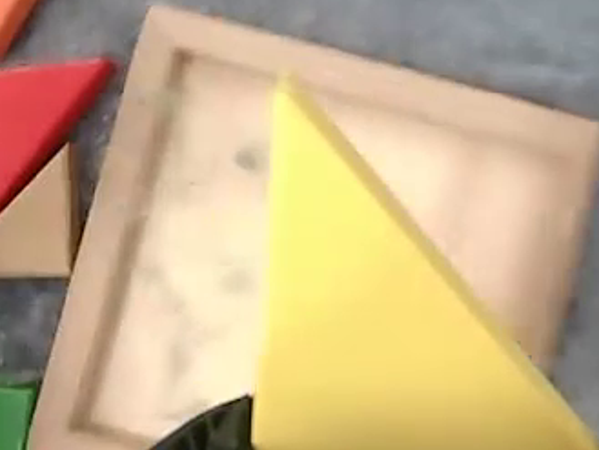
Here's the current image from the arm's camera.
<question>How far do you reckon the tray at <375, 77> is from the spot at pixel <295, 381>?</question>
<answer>Straight-line distance, the tray at <375, 77> to the spot at pixel <295, 381>: 5.2 in.</answer>
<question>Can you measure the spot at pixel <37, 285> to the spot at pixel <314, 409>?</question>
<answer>The distance separating the spot at pixel <37, 285> and the spot at pixel <314, 409> is roughly 5.6 in.</answer>
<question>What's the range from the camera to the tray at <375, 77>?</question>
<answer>By my estimate, the tray at <375, 77> is 8.8 in from the camera.</answer>
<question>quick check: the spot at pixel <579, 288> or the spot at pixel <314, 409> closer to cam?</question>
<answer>The nearer to the camera, of the spot at pixel <579, 288> and the spot at pixel <314, 409>, is the spot at pixel <314, 409>.</answer>
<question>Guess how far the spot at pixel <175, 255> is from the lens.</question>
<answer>Relative to the camera, the spot at pixel <175, 255> sits at a depth of 9.0 in.</answer>
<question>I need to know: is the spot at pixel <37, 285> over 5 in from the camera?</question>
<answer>yes</answer>
